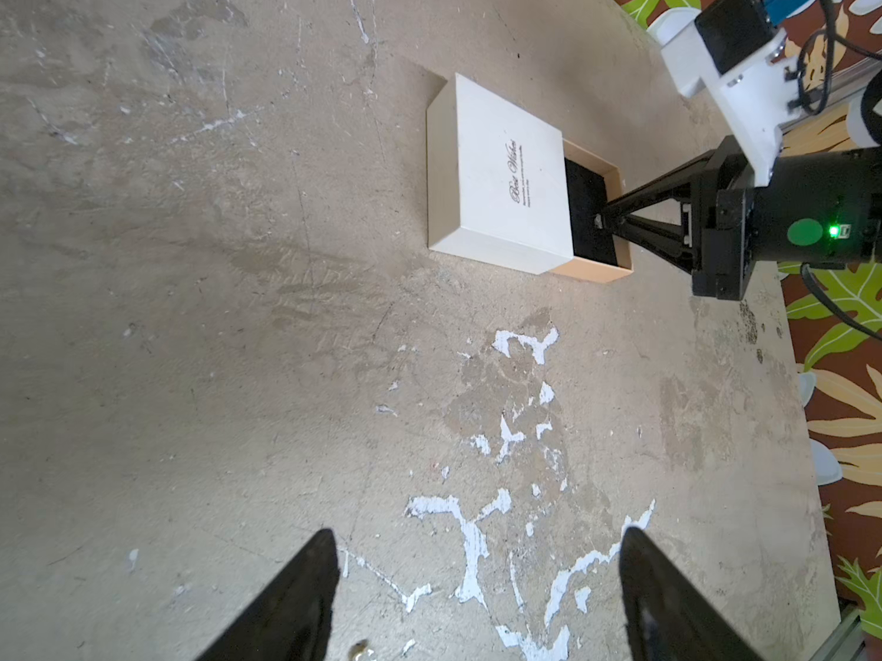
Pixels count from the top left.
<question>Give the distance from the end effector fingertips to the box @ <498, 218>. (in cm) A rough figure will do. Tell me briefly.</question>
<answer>The straight-line distance between the gripper tips and the box @ <498, 218> is 17 cm.</answer>
